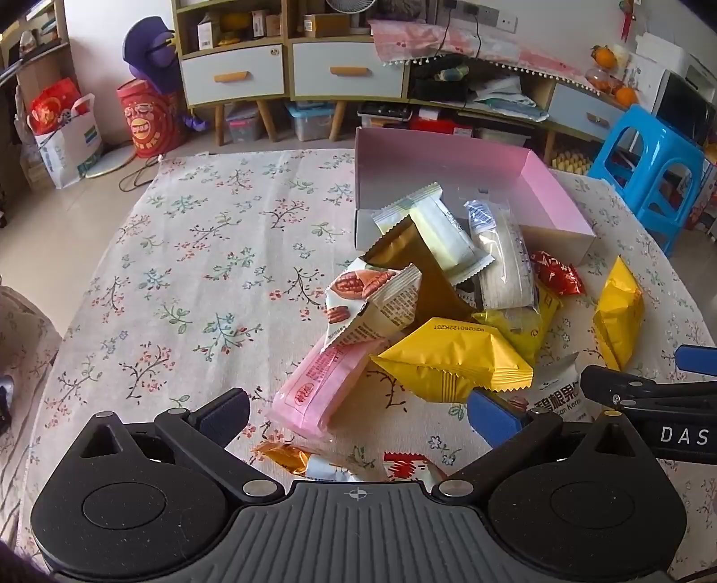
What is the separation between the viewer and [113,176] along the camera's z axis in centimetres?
104.4

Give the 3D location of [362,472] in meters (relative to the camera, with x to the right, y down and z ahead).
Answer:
(0.002, 0.100, 0.189)

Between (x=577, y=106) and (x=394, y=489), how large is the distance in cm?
140.9

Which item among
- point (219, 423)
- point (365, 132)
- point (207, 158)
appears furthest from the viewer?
point (207, 158)

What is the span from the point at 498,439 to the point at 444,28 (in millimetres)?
1242

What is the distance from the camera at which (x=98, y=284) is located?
0.28 metres

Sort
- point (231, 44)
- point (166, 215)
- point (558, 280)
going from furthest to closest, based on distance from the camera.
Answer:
point (231, 44) > point (166, 215) > point (558, 280)

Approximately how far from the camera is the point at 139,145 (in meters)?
1.05

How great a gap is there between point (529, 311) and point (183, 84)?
124.5 centimetres

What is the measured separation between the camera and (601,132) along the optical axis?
94.5cm

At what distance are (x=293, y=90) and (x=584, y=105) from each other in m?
1.08

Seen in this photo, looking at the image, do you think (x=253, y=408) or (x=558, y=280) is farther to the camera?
(x=558, y=280)

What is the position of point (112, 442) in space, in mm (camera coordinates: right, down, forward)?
(-71, 38, 71)

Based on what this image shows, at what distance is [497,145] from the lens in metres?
0.39

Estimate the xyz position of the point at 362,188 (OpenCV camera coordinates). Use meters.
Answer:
(0.003, -0.140, 0.370)

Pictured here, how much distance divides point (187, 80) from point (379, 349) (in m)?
1.19

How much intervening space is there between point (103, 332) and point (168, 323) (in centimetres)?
7.5

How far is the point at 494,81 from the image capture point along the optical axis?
36.57 inches

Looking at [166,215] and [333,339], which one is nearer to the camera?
[333,339]

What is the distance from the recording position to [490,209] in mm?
252

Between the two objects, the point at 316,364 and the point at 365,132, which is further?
the point at 365,132

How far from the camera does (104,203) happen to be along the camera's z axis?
0.94m

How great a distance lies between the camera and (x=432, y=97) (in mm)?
951
